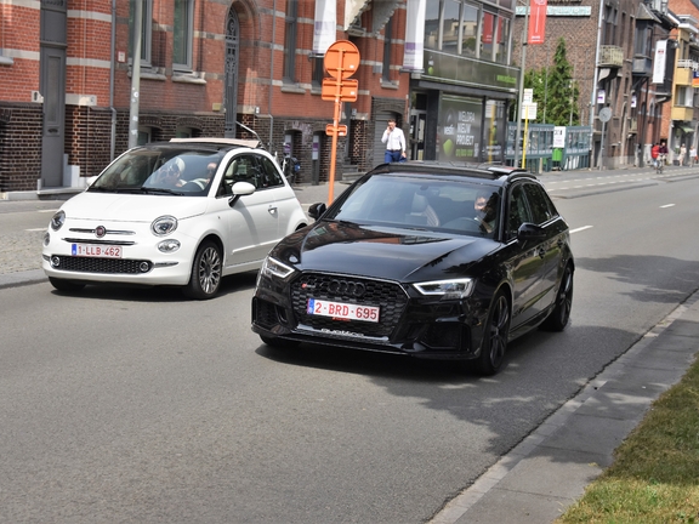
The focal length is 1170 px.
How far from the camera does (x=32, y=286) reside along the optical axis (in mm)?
12544

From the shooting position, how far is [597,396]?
837 centimetres

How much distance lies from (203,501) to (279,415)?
6.00 ft

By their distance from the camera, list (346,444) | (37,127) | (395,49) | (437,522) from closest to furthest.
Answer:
1. (437,522)
2. (346,444)
3. (37,127)
4. (395,49)

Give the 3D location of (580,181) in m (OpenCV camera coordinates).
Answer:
(10.16, -3.55, 51.47)

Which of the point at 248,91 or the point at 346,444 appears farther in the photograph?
the point at 248,91

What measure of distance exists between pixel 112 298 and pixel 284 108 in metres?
22.2

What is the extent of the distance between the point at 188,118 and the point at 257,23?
444 centimetres

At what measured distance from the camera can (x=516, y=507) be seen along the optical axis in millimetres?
5573

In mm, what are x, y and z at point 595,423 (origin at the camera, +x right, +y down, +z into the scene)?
(1567, 1033, 7470)

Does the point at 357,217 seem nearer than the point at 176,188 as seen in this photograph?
Yes

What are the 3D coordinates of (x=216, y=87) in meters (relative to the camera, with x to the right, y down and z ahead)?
(-3.42, -4.48, 30.08)

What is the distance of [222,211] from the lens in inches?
489

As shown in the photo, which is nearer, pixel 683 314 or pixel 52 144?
pixel 683 314

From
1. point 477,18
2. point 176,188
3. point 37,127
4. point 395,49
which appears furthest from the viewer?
point 477,18

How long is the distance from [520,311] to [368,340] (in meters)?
1.77

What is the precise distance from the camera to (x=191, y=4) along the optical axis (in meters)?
28.9

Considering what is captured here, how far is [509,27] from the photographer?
5365 centimetres

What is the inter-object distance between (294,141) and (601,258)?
17.2 m

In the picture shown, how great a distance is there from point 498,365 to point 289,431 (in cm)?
263

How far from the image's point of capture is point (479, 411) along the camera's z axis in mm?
7784

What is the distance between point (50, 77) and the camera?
24168mm

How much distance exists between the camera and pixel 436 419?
7.47 meters
